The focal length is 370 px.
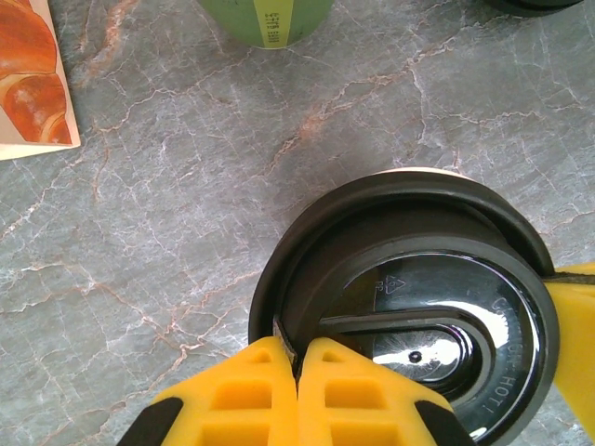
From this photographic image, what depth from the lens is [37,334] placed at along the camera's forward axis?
8.65 inches

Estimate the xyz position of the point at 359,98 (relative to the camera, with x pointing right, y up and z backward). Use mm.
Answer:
(36, 67, -195)

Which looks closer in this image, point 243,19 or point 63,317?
point 243,19

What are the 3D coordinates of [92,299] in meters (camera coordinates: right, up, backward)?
(-0.119, -0.045, -0.216)

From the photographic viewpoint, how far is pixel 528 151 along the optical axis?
20.2 cm

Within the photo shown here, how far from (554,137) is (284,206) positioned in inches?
6.09

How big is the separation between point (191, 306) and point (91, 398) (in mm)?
91

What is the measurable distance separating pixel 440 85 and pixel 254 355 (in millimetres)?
177

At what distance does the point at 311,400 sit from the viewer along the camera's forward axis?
0.063 m

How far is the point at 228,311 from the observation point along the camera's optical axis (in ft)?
0.717

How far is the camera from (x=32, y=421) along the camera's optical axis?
0.759ft

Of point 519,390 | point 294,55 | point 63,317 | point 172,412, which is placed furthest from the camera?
point 63,317

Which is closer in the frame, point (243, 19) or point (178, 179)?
point (243, 19)

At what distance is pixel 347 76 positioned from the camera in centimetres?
19.3

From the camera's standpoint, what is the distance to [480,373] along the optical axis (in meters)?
0.104

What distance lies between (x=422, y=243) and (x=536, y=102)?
6.51 inches

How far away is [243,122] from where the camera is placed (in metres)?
0.197

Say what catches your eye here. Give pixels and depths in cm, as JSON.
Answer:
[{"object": "black lid", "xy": [417, 316], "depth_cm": 9.8}]
